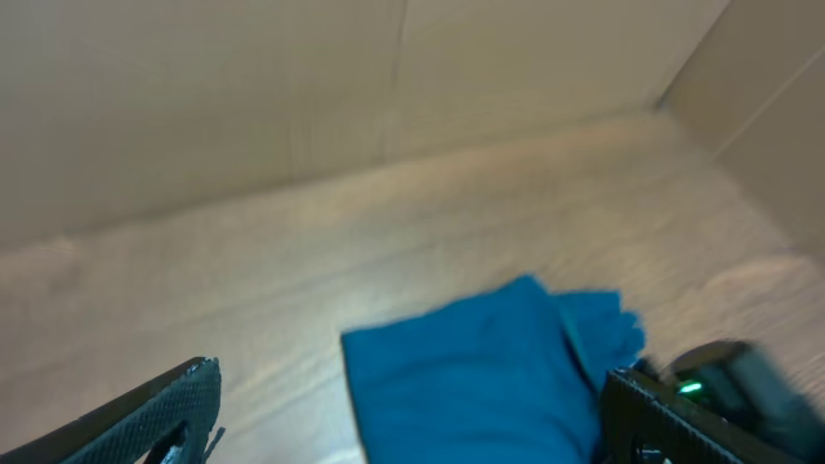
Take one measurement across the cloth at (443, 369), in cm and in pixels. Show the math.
Real span: about 34.6 cm
Edge pixels: (346, 369), (609, 369)
Span in pixels = 609 - 346 = 263 px
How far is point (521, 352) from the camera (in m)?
0.524
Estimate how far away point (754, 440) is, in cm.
6.1
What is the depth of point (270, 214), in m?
0.606
